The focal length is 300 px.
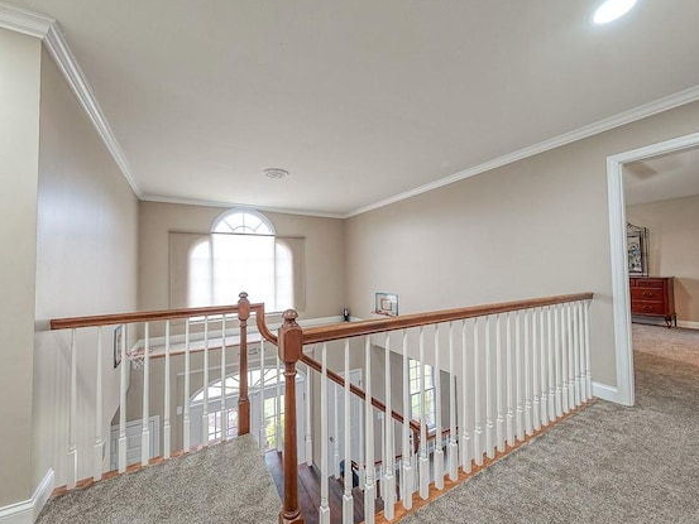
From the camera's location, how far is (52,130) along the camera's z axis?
150 cm

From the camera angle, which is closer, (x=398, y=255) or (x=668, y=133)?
(x=668, y=133)

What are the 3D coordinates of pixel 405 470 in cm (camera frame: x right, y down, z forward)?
(26, 101, 147)

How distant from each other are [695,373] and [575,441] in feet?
7.57

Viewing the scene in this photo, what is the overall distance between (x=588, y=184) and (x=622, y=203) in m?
0.30

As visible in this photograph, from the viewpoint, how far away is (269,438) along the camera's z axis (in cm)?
496

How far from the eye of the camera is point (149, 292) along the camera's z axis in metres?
4.32

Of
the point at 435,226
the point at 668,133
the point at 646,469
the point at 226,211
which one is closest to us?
the point at 646,469

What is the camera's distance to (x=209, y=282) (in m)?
4.76

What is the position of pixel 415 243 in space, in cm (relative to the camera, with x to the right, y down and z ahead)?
(95, -28, 444)

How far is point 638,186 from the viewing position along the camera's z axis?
4.94 metres

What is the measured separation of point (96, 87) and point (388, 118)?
77.4 inches

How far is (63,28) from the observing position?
1.39m

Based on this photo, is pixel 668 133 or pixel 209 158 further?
pixel 209 158

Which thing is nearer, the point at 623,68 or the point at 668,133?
the point at 623,68

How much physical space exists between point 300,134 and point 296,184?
1447mm

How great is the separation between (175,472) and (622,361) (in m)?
3.24

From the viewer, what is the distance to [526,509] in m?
1.46

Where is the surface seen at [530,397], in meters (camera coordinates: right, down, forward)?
(1.27, 0.96, 2.19)

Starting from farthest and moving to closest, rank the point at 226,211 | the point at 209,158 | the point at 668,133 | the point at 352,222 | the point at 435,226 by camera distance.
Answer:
the point at 352,222 → the point at 226,211 → the point at 435,226 → the point at 209,158 → the point at 668,133

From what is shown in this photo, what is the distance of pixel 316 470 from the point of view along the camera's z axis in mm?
4470

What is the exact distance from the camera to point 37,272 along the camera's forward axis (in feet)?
4.46

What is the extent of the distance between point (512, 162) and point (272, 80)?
256cm
